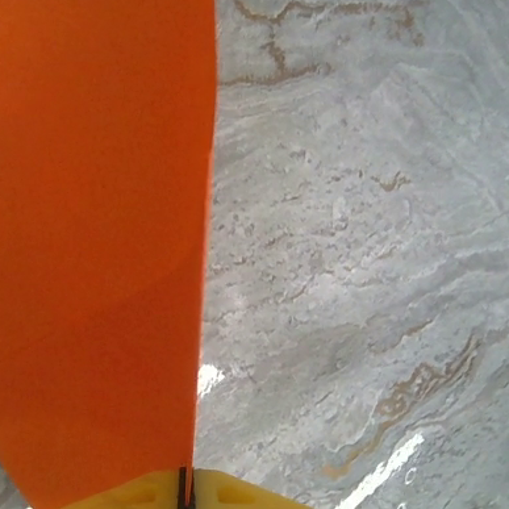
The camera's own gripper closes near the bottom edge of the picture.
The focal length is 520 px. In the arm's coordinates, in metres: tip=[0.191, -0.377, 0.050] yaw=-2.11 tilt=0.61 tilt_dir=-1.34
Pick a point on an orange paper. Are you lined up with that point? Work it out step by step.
Orange paper: pixel (1, 146)
Spot straight below the gripper: (121, 445)
Error right in the image ≈ -0.028 m
Error up in the image ≈ 0.067 m
Image right, in the arm's axes = (cos(yaw), sin(yaw)) = (cos(-2.11), sin(-2.11)) = (-0.513, -0.858)
Image up, in the arm's axes = (-sin(yaw), cos(yaw)) = (0.858, -0.513)
Move = error right * image right + error up * image up = -0.028 * (-0.513, -0.858) + 0.067 * (0.858, -0.513) = (0.072, -0.010) m
Target = tip + move = (0.191, -0.377) + (0.072, -0.010) = (0.263, -0.387) m
Length of the move = sqrt(0.072^2 + (-0.010)^2) = 0.073 m
Lined up (within 0.02 m)? 0.073 >= 0.02, so no
